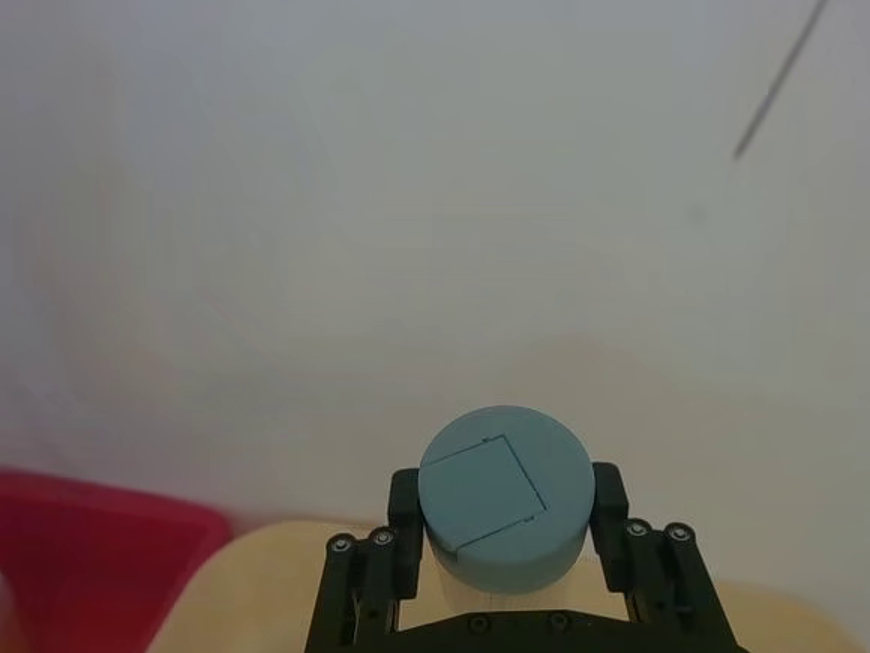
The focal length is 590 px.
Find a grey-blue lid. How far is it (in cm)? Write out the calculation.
Pixel: (503, 502)
Edge pixels: (481, 587), (525, 409)
Span in pixels = √((525 - 481)² + (587 - 409)²) = 183 px
Real span ≈ 5.1 cm
Distance from the camera = focal length × real span / span in pixels = 590 × 5.1 / 183 = 16.4 cm
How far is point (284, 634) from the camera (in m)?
0.342
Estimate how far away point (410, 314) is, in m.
0.272
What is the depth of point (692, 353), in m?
0.269
